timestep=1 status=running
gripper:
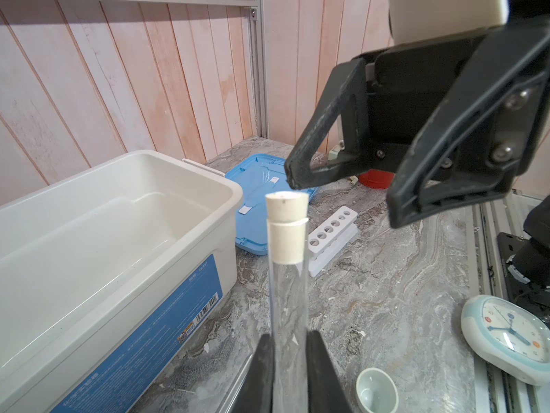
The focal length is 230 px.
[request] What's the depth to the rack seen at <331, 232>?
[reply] Around 0.417 meters
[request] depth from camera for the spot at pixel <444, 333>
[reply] Around 0.324 meters
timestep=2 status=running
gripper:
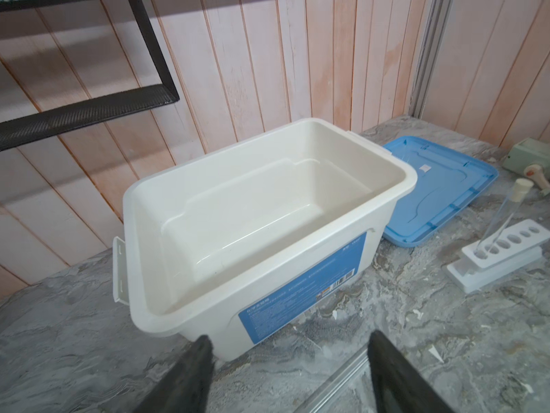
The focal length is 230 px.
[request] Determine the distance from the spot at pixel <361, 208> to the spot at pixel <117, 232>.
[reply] Around 0.495 meters
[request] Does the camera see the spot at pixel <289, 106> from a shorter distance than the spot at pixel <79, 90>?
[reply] No
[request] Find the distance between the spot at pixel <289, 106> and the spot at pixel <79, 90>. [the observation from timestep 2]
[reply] Around 0.385 meters
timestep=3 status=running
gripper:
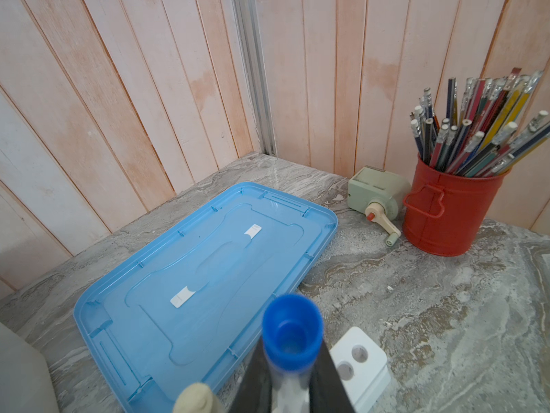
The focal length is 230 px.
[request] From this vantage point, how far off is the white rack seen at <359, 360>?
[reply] Around 0.189 meters
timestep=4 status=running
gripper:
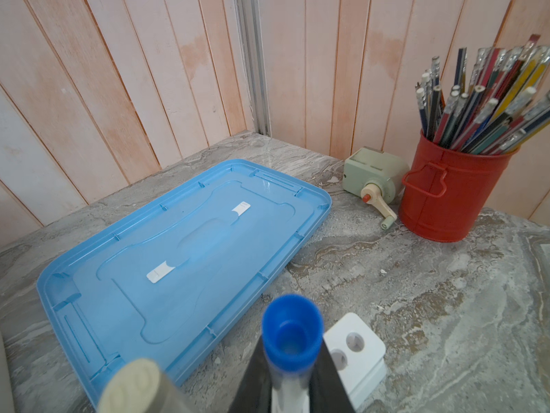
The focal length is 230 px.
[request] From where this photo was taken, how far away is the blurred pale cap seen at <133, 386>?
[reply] Around 0.063 meters
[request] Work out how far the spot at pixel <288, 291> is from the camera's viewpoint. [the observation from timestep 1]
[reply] Around 0.082 meters
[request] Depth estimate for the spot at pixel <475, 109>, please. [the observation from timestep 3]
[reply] Around 0.246 meters
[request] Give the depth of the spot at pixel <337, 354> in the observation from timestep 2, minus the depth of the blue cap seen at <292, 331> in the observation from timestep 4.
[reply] 0.232 meters
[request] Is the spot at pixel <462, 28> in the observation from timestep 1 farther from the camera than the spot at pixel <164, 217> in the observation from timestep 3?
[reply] No
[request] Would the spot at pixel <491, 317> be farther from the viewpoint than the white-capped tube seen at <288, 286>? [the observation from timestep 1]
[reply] Yes
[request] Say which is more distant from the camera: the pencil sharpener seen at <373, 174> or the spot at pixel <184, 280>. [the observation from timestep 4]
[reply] The pencil sharpener seen at <373, 174>
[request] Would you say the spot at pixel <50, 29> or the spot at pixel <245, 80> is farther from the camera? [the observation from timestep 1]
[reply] The spot at pixel <245, 80>
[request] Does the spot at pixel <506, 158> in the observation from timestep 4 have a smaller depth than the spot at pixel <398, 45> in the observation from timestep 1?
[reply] No
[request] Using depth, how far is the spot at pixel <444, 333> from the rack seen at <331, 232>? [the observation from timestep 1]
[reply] Around 0.220 meters
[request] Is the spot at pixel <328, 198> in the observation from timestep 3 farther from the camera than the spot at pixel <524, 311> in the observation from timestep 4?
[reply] Yes
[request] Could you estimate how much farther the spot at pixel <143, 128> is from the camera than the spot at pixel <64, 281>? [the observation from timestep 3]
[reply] Around 0.078 meters
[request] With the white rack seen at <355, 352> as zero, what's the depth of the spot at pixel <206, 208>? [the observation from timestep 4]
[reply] Around 0.218 meters
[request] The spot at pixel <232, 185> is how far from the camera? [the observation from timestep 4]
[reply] Around 0.423 meters
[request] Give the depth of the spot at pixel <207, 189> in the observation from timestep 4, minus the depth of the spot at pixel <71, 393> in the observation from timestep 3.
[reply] 0.166 meters
